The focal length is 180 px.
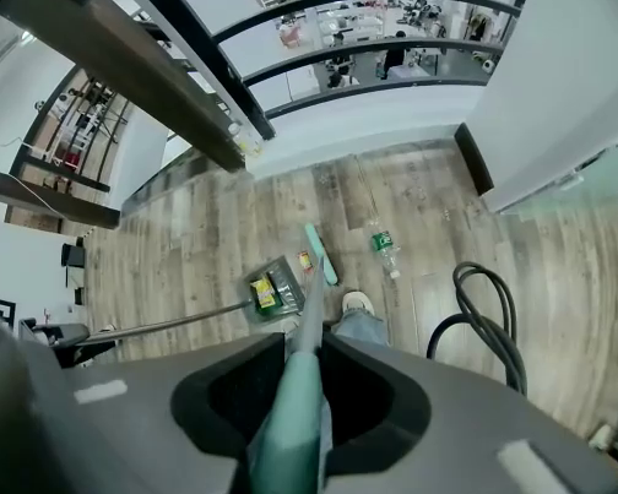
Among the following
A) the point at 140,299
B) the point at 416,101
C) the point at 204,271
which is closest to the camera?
the point at 416,101

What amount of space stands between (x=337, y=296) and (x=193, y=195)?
1003mm

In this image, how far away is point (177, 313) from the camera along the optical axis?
918 mm

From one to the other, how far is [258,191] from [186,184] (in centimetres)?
56.3

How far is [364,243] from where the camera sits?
2.407 feet

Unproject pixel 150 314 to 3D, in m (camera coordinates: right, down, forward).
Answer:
(-1.068, 0.460, 0.982)

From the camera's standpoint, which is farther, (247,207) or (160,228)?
(160,228)

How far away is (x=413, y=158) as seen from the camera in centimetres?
72.6

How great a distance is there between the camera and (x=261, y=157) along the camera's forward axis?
794mm

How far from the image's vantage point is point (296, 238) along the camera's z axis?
2.643 feet

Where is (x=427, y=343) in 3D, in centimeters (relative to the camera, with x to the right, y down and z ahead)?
(47.1, 38.5, 62.2)

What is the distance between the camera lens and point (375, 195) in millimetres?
747

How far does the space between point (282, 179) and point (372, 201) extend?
1.409ft

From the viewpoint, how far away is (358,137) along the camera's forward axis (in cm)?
70.2

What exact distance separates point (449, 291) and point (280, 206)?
808mm

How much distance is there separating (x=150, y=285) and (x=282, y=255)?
0.998 m

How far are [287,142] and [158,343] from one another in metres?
1.431

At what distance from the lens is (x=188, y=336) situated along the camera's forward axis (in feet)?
2.893

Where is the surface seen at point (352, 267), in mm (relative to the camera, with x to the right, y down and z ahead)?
(174, 84, 733)

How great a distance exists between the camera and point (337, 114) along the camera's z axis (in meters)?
0.732

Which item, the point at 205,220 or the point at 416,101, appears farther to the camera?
the point at 205,220

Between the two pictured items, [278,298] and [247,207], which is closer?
[278,298]

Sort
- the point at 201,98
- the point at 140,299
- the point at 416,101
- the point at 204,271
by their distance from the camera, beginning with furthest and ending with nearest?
1. the point at 140,299
2. the point at 204,271
3. the point at 416,101
4. the point at 201,98
